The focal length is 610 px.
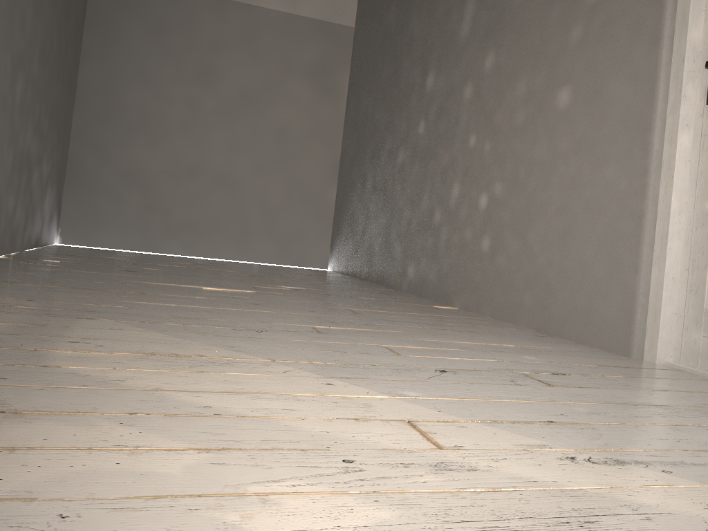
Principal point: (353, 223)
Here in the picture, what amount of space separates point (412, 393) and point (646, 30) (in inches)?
73.5

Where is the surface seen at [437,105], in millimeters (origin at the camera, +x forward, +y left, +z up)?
(4269, -581, 825)

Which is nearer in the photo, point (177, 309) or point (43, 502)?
point (43, 502)

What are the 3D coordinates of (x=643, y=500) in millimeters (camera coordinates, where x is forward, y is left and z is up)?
(874, -414, -395)

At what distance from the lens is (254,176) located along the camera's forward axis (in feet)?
20.6

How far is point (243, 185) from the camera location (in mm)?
6246

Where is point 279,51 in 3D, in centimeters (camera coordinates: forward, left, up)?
(635, 77, 179)

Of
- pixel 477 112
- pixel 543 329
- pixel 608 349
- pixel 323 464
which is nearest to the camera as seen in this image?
pixel 323 464

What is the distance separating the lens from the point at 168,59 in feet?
19.8

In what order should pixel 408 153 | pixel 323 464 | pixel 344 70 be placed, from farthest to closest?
pixel 344 70, pixel 408 153, pixel 323 464

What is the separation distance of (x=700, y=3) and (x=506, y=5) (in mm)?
1351

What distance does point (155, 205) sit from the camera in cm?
599

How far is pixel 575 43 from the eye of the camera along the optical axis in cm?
285

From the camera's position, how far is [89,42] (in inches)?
228

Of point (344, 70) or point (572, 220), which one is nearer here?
point (572, 220)

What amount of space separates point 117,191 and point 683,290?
5066mm

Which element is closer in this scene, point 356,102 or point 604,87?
point 604,87

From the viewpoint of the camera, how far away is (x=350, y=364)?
5.31 ft

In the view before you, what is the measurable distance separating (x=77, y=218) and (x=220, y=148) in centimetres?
151

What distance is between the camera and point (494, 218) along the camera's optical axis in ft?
11.0

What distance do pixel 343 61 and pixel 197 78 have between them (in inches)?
61.1

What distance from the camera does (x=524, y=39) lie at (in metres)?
3.28

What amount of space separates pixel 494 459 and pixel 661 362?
1.56 m
